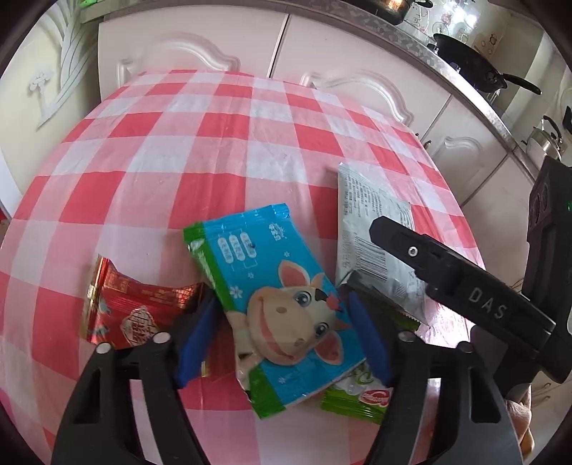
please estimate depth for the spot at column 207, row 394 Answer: 9.1 centimeters
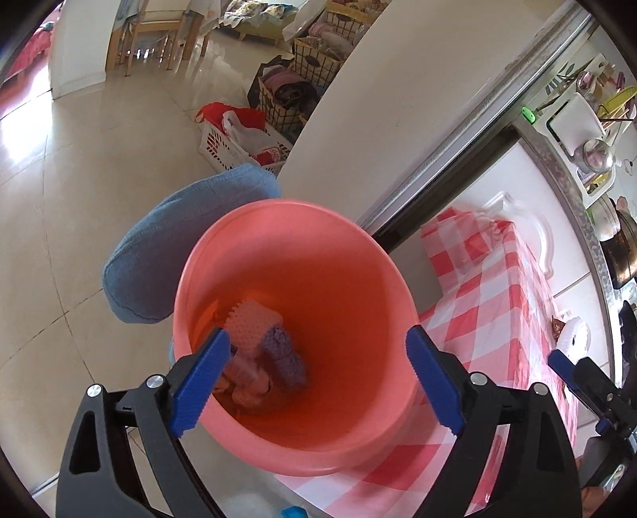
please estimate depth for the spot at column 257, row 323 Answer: 33.7 centimeters
